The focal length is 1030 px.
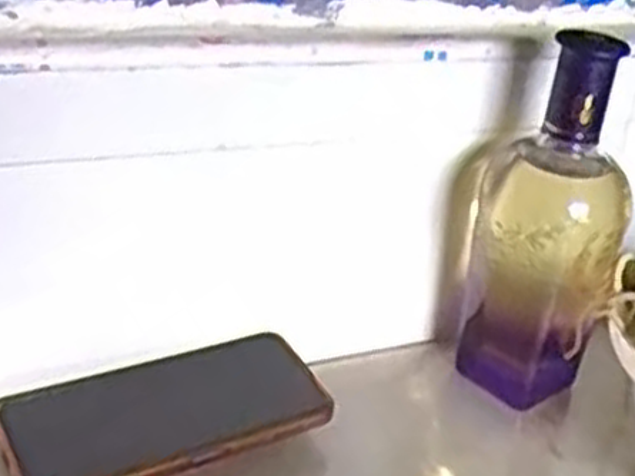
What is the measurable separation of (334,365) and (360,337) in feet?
0.077

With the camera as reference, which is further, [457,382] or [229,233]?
[457,382]

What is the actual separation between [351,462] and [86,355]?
0.153 m

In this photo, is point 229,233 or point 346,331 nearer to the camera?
point 229,233

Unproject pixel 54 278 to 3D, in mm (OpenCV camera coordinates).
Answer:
(-132, 20, 527)

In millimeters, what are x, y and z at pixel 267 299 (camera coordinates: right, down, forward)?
(-28, 35, 591)

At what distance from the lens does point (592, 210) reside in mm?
554

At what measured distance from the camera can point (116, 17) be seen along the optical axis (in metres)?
0.501

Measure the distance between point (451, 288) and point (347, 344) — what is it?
7.4 cm

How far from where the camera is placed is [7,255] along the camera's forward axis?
511 mm

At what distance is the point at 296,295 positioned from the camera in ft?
1.966

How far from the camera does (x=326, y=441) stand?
57.2 cm

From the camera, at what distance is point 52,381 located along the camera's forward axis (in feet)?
1.805

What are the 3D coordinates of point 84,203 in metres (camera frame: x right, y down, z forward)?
(-0.114, -0.017, 0.512)

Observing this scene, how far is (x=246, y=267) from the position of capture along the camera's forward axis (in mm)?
572

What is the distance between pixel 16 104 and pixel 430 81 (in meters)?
0.222

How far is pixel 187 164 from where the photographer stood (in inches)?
20.36

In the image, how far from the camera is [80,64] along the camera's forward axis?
473 millimetres

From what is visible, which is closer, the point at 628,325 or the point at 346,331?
the point at 628,325

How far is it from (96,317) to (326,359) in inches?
5.90

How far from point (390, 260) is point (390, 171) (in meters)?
0.060
